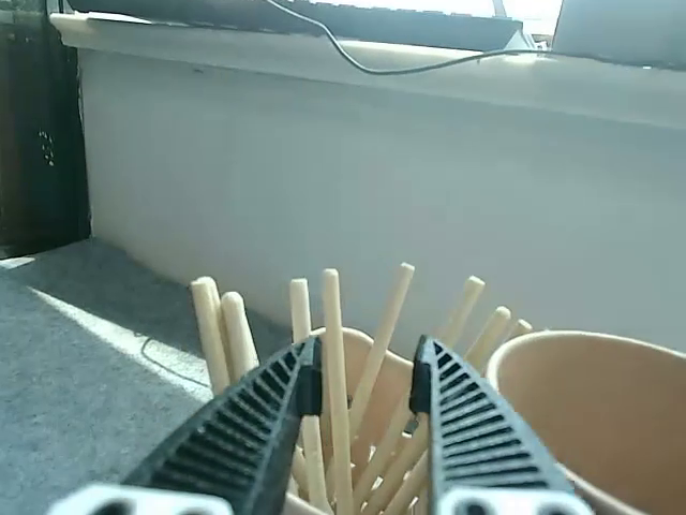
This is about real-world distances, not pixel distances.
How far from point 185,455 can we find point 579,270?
0.340 metres

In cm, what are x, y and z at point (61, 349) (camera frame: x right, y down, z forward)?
(-26.5, 8.2, 43.8)

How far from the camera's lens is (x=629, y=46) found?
0.957 feet

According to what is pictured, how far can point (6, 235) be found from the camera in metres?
0.603

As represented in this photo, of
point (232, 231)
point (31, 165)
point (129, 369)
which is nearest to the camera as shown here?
point (129, 369)

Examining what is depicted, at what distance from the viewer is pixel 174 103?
53.7 centimetres

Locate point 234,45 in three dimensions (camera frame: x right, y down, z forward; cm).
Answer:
(-10.6, -18.7, 42.6)

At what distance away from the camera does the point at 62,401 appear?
373 millimetres

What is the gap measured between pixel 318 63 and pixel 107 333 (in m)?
0.322

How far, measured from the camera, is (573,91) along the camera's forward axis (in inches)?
12.14

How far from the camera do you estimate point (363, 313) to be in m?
0.476

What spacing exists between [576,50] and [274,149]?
0.924 feet

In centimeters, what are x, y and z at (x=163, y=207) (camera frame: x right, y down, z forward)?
(-23.6, -6.2, 59.6)

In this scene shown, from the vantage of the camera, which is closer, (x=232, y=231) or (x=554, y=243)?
(x=554, y=243)

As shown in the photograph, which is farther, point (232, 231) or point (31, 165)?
point (31, 165)

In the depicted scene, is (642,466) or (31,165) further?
(31,165)

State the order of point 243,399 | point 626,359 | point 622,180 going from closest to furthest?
point 243,399 < point 626,359 < point 622,180

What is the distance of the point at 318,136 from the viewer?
0.451 metres

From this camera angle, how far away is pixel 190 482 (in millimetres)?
79

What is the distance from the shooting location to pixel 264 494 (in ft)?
0.266

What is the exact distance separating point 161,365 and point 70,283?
0.208m

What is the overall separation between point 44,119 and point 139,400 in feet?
1.345

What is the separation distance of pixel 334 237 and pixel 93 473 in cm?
27.0
